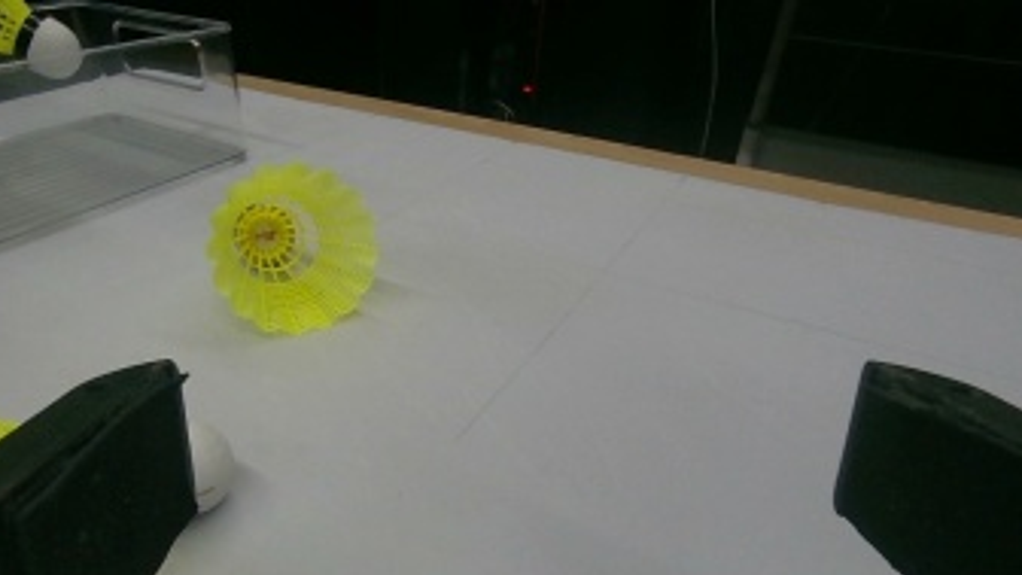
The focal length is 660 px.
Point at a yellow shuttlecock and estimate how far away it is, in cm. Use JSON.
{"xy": [290, 244], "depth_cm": 26.6}
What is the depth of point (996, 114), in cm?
122.0
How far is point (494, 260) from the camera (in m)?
0.314
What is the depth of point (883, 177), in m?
1.355
